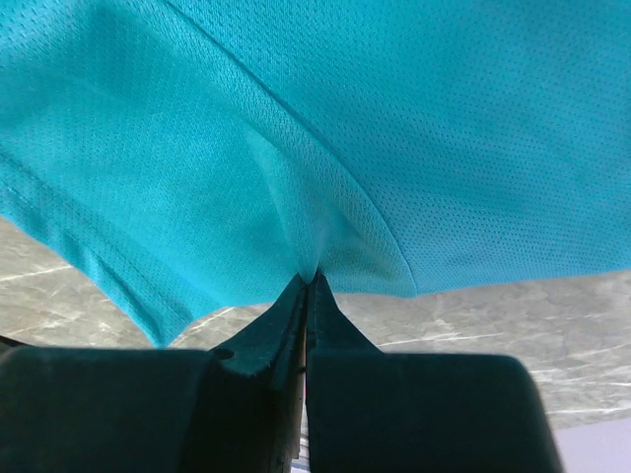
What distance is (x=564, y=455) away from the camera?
33.1 cm

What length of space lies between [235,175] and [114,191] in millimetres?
39

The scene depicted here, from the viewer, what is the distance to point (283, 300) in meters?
0.113

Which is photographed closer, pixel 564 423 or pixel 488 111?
pixel 488 111

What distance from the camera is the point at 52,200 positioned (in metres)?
0.122

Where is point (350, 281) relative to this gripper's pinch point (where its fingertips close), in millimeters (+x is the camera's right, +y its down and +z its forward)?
(16, 0, 2)

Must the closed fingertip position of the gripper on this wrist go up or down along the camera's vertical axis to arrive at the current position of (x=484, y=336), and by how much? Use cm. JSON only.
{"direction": "down", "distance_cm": 3.3}

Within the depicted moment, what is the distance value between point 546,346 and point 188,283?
183 millimetres

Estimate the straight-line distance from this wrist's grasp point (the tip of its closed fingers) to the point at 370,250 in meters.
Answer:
0.028

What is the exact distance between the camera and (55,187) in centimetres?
11.9

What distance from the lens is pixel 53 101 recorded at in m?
0.096

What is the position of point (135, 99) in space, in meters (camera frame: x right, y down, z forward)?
(-0.047, -0.034, 0.097)

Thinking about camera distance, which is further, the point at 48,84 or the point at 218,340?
the point at 218,340

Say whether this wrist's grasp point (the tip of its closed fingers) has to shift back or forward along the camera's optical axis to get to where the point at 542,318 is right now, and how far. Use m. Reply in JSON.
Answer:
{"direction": "forward", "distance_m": 0.032}

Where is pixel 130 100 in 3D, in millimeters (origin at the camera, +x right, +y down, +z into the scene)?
(-49, -34, 97)

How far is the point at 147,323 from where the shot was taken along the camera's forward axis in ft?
0.550

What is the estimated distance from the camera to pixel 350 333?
89mm

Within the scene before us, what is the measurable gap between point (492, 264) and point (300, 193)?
0.077 metres

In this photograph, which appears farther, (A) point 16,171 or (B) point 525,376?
(A) point 16,171

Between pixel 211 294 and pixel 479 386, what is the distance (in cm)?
14.3

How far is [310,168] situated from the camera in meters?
0.112

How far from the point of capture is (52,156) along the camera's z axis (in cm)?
10.9

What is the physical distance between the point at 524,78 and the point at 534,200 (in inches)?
1.73

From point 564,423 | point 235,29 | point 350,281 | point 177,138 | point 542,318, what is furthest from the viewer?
point 564,423

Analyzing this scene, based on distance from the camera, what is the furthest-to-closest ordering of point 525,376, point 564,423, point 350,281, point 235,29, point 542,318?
point 564,423 > point 542,318 > point 350,281 > point 235,29 > point 525,376

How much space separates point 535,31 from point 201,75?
7.7 centimetres

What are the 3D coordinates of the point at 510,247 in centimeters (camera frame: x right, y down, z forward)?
(6.6, 0.5, 13.5)
